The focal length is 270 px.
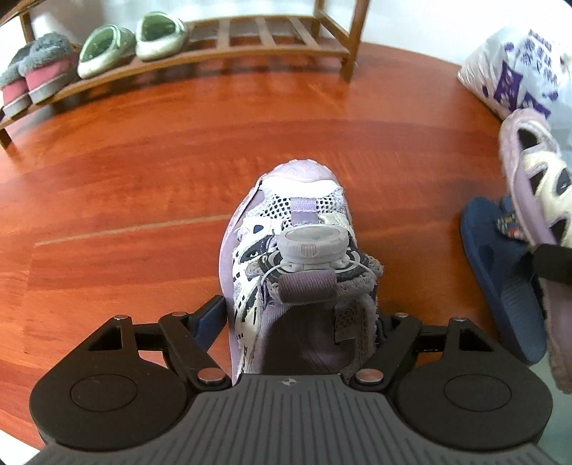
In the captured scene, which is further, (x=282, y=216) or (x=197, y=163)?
(x=197, y=163)

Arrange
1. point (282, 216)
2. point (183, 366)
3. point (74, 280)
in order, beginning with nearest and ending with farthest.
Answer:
point (183, 366) → point (282, 216) → point (74, 280)

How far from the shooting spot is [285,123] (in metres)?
0.309

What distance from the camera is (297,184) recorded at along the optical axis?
6.54 inches

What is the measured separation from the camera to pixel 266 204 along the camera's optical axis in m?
0.159

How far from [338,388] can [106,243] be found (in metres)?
0.241

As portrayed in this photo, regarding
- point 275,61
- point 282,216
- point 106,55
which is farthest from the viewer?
point 275,61

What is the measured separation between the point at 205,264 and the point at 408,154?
0.270m

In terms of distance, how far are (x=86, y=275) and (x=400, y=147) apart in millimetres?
379

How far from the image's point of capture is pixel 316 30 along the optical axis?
1.524ft

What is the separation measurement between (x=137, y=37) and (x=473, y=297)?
549mm

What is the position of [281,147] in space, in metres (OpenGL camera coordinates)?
(-0.012, 0.098, -0.286)

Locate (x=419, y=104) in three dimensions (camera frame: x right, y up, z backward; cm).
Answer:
(21.8, 22.4, -38.2)

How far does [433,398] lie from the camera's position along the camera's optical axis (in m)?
0.048

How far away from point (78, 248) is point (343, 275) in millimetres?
250

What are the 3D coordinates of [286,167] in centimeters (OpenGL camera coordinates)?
(-0.4, 4.5, -17.4)

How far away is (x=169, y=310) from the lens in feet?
0.618

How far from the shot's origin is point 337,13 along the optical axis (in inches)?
17.43

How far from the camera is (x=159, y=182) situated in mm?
248

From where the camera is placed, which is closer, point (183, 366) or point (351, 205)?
point (183, 366)

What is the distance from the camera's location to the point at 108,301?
0.601 feet

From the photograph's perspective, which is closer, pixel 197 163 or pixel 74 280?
pixel 74 280

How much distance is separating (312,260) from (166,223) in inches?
6.91
